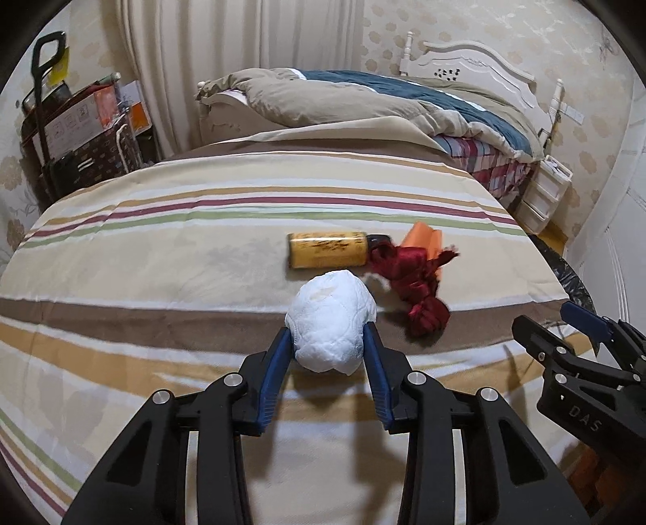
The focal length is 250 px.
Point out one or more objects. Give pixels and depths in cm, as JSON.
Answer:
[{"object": "striped bedspread", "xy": [162, 250], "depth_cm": 16.9}, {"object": "white crumpled paper wad", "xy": [331, 323], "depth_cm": 10.3}, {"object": "orange packet", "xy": [424, 240], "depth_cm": 16.5}, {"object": "yellow bottle", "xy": [325, 255], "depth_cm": 15.3}]

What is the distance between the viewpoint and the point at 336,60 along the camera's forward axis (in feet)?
5.323

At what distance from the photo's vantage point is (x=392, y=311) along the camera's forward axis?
0.483 ft

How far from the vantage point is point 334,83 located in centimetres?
51.6

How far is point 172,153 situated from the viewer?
4.579 ft

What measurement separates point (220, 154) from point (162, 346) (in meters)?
0.263

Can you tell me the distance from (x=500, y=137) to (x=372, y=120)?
65.1cm

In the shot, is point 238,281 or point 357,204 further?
point 357,204

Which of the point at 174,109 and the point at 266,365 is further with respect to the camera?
the point at 174,109

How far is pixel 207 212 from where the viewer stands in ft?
0.665

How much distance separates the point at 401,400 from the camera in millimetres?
69

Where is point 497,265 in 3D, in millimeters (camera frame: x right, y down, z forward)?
(153, -5, 181)

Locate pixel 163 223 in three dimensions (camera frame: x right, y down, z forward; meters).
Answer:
(-0.149, -0.045, 0.192)

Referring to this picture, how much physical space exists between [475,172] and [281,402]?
0.839 m

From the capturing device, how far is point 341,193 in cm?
23.1

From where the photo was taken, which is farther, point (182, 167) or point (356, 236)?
point (182, 167)

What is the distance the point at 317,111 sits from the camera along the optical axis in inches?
15.95

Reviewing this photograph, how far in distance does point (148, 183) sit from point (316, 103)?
35.3 cm
